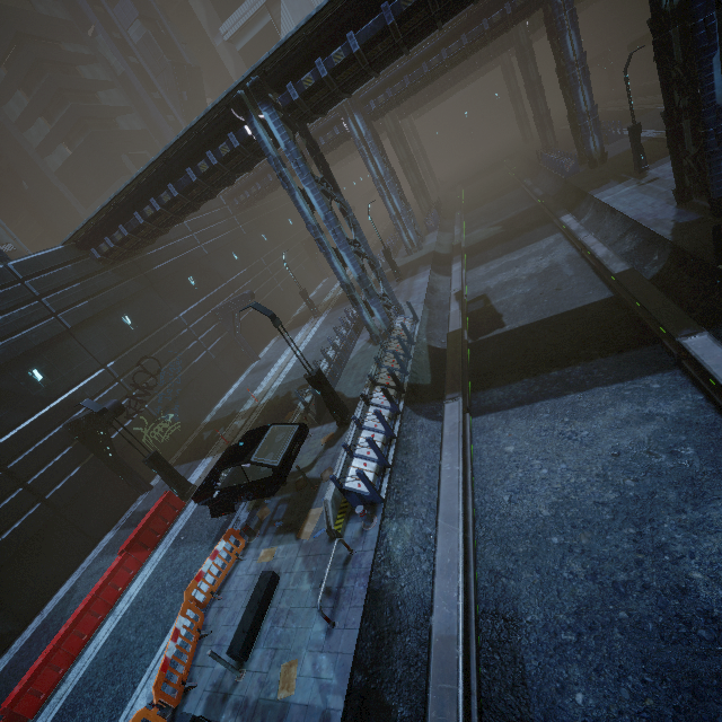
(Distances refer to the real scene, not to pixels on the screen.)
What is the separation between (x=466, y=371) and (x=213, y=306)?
2003 centimetres

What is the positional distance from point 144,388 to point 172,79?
46662 millimetres

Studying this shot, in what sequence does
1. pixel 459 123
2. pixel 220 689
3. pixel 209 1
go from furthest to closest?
1. pixel 459 123
2. pixel 209 1
3. pixel 220 689

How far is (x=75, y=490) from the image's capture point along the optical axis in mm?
16016

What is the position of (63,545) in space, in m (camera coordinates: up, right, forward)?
(-7.81, -12.58, 15.28)

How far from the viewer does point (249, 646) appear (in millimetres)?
8062

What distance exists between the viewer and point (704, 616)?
5855mm

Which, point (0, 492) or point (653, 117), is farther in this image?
point (653, 117)

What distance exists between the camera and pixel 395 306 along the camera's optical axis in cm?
1988

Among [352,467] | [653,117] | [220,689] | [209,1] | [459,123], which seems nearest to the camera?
[220,689]

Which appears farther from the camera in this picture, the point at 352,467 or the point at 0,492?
the point at 0,492

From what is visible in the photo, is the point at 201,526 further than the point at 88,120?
No

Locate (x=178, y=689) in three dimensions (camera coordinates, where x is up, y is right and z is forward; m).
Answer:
(-7.20, -3.99, 7.91)

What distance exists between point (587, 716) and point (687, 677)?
161 cm

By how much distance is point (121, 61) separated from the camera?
43.3 meters

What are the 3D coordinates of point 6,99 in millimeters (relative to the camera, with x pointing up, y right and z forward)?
(28802, -39128, 39812)

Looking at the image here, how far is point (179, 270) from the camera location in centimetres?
2491

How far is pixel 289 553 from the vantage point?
9.99 metres

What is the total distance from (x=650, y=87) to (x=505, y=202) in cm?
2280

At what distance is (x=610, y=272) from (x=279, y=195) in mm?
35513

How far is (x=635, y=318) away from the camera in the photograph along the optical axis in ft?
40.4

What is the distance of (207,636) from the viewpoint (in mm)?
9086

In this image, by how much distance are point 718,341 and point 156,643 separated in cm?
1664
